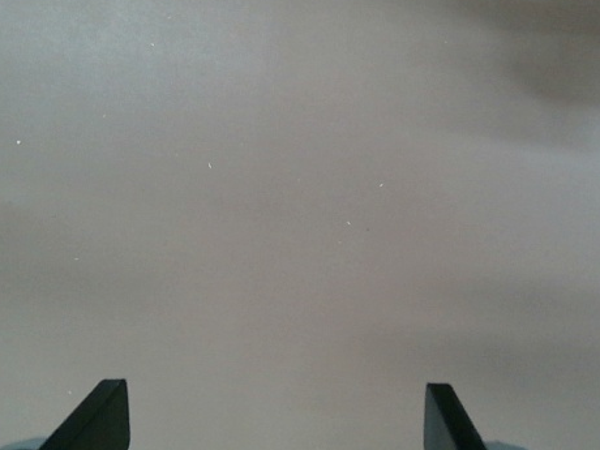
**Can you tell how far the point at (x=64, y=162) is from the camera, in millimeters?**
Roughly 583 millimeters

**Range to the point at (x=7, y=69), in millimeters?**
Roughly 568 millimeters

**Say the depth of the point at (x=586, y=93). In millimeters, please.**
Roughly 526 millimeters

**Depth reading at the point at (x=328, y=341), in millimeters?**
Roughly 599 millimeters

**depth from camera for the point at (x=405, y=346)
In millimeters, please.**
Roughly 593 millimeters

